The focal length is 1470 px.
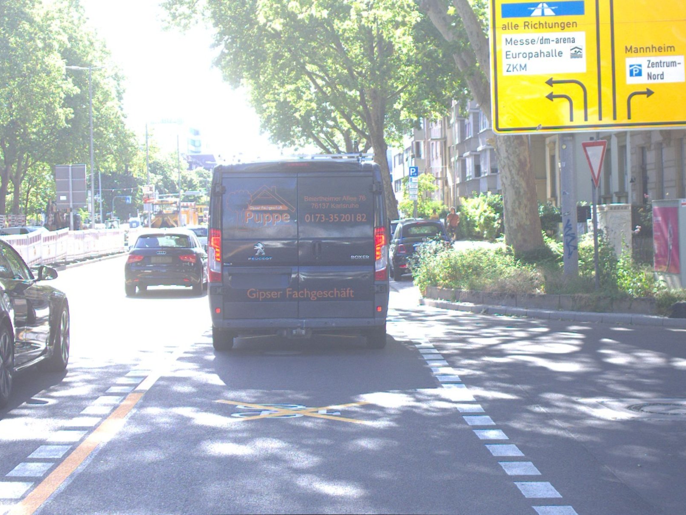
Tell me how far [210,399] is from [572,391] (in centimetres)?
319

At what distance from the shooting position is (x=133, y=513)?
7705mm

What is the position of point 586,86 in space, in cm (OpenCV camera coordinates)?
(401, -279, 2422)

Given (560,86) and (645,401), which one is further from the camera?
(560,86)

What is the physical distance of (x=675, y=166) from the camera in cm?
5156

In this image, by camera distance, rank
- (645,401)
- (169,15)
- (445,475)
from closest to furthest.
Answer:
(445,475) < (645,401) < (169,15)

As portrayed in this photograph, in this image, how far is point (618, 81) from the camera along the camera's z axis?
24160mm

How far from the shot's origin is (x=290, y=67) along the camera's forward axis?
62460 millimetres

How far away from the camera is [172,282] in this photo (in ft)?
102

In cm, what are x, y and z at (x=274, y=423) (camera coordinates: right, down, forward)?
(-51, 124, 1099)

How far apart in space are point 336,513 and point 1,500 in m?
1.85

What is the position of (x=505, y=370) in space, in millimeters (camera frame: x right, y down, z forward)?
(1629, 1119, 14742)

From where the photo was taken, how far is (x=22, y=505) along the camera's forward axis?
25.9 feet

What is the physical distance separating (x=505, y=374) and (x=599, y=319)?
26.2 feet

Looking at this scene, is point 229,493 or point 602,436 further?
point 602,436

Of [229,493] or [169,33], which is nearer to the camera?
[229,493]

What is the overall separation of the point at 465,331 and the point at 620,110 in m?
6.23

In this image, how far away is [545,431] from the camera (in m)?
10.9

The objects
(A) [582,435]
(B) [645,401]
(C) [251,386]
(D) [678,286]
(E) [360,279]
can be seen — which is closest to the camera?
(A) [582,435]

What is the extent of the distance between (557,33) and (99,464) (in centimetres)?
1661

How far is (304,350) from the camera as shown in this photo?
1698 cm

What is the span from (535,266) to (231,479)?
18.8m

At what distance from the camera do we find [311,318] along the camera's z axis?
15897mm
